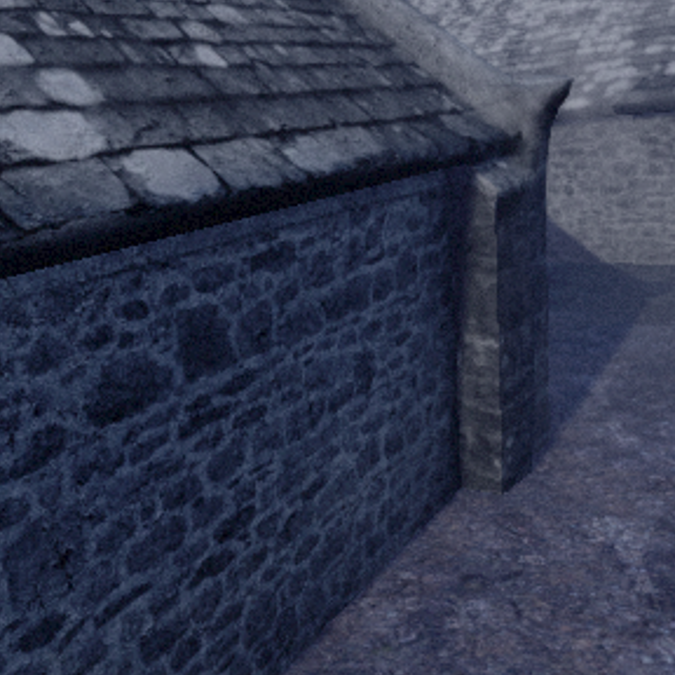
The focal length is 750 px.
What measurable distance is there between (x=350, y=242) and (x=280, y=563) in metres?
2.00

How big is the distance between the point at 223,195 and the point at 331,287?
141 centimetres

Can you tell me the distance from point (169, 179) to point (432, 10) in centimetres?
1664

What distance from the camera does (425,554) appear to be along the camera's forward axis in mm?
5831

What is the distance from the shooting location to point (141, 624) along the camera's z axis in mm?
3497

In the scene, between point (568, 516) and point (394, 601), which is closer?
point (394, 601)

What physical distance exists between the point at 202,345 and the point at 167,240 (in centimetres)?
57

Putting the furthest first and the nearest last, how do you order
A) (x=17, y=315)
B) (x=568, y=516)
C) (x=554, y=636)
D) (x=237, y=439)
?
1. (x=568, y=516)
2. (x=554, y=636)
3. (x=237, y=439)
4. (x=17, y=315)

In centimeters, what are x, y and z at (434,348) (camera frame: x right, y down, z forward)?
(69, 6, 610)

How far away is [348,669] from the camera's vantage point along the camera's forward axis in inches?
183

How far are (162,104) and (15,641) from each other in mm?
2584

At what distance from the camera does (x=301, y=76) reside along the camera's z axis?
5024 mm

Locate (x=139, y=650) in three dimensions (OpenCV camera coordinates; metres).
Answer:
(-0.95, 1.46, 3.50)

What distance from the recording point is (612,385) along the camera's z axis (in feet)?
29.7

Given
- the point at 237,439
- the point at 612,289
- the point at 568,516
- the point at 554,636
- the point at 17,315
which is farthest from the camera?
the point at 612,289

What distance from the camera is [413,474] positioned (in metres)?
5.96

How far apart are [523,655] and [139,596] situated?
245cm

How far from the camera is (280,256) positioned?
165 inches

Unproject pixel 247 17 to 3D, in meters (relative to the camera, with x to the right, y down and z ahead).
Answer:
(-0.66, -2.31, 5.24)

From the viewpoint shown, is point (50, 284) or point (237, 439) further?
point (237, 439)

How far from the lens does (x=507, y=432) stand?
6.62m

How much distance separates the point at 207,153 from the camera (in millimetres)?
3594
